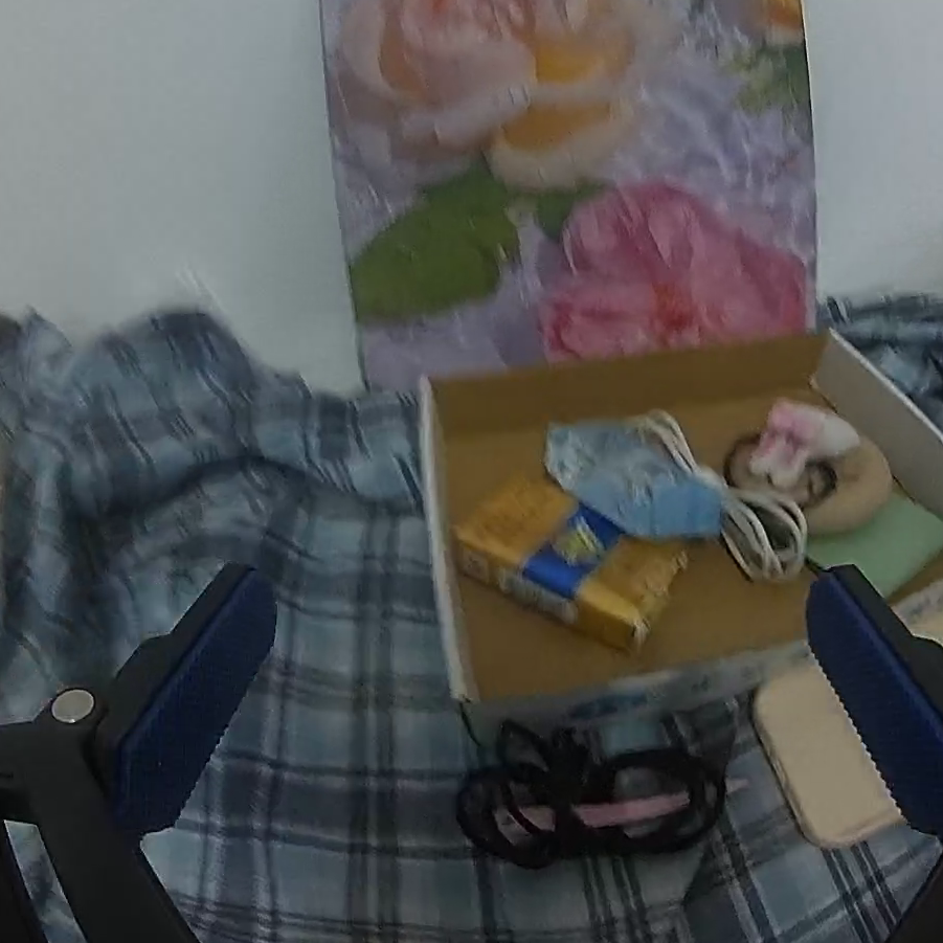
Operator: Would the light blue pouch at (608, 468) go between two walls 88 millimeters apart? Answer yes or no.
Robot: Yes.
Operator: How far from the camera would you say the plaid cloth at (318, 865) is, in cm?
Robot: Around 16.1 centimeters.
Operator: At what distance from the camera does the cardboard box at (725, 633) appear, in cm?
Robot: The camera is 23.6 centimeters from the cardboard box at (725, 633).
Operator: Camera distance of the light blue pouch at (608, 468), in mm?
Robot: The camera is 268 millimeters from the light blue pouch at (608, 468).
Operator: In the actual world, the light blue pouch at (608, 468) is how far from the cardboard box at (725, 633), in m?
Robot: 0.085 meters or so.
